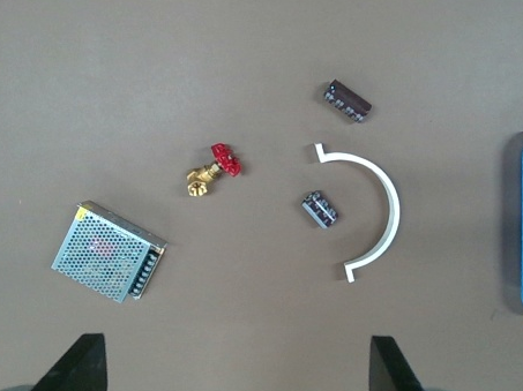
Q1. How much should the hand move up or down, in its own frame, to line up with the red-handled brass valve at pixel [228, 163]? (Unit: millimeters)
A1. 62 millimetres up

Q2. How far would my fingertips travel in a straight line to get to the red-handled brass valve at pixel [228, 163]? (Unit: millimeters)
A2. Approximately 431 millimetres

